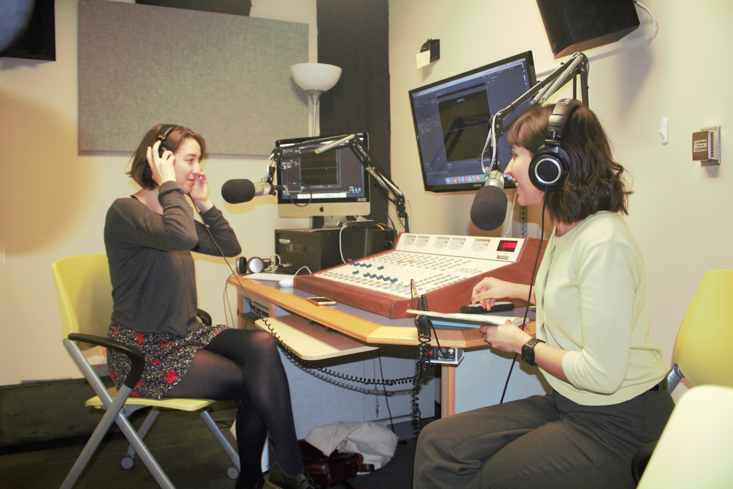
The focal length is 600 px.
> What size is the black over-ear headphone at (552, 152) along its longest edge? (Unit: centimeters) A rough figure will do. Use a full sentence.
Tip to tip, the black over-ear headphone at (552, 152) measures about 21 centimetres.
> Is it the floor lamp at (315, 81) or the headphone cable at (528, 298) that's closer to the camera? Use a full sentence.
The floor lamp at (315, 81) and the headphone cable at (528, 298) differ in depth, and the closer of them is the headphone cable.
